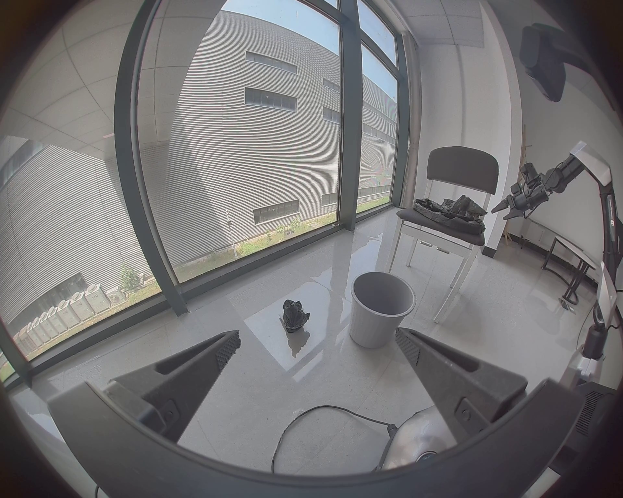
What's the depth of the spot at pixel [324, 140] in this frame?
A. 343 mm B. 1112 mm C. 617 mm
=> B
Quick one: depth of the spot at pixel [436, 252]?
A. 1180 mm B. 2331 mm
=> A
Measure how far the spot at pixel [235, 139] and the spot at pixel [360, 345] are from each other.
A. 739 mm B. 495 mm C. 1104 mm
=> C
